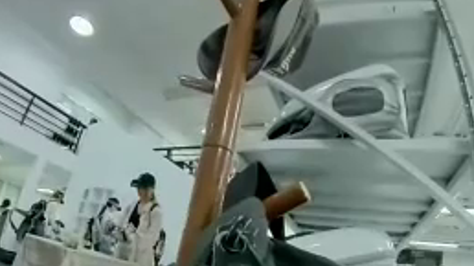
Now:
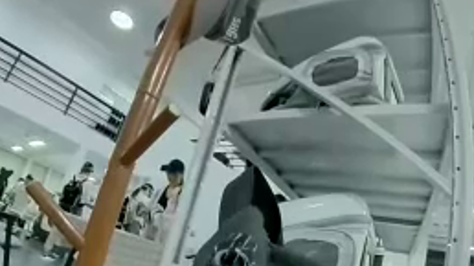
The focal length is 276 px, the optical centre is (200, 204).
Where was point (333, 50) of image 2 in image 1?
[348, 77]
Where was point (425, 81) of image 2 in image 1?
[416, 101]
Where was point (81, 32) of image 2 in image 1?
[39, 37]
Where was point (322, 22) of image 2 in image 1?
[325, 43]
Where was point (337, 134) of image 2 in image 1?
[356, 164]
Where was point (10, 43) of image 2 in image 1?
out of view
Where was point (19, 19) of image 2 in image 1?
out of view
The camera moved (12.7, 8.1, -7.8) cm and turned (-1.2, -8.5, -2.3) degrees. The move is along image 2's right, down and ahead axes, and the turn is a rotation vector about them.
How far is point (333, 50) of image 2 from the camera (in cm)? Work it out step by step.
Same point in image 1: (348, 77)
Lens distortion: too large to triangulate
Estimated depth ≈ 58.0 cm
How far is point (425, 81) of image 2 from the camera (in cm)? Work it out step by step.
Same point in image 1: (416, 101)
Lens distortion: too large to triangulate
Estimated depth ≈ 79.7 cm
